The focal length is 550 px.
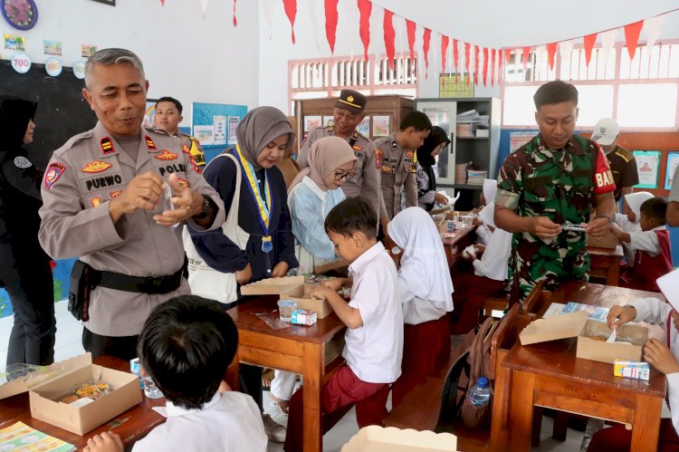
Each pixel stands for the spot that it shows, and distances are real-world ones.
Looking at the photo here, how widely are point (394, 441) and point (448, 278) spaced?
5.79 ft

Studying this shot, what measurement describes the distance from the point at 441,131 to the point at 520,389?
4.46 metres

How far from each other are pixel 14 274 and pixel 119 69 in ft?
6.44

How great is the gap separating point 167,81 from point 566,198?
4647 millimetres

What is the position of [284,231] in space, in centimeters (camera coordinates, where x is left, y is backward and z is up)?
(27, -273, -3)

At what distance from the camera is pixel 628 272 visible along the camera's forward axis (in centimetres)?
447

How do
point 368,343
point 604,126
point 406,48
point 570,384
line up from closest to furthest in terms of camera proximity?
point 570,384
point 368,343
point 604,126
point 406,48

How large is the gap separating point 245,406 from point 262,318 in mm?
937

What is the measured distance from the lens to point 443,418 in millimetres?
2316

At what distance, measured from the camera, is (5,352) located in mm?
3971

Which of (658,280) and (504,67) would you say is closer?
(658,280)

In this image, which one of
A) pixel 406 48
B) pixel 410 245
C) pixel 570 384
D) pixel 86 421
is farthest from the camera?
pixel 406 48

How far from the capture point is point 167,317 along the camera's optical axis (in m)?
1.26

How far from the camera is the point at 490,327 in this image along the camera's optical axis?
2.39 meters

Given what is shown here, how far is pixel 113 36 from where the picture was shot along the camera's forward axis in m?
5.29

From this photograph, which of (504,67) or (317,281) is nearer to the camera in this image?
(317,281)

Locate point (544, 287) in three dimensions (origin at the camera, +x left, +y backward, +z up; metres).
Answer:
(-0.99, -2.67, -0.30)

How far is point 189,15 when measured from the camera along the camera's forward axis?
619cm

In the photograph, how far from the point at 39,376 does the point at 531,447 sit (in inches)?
87.7

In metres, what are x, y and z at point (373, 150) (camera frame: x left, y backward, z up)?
(-0.27, -4.40, 0.60)

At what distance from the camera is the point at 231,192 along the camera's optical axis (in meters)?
2.49

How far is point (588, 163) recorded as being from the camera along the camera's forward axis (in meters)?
2.54

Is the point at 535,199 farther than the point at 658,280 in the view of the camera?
Yes
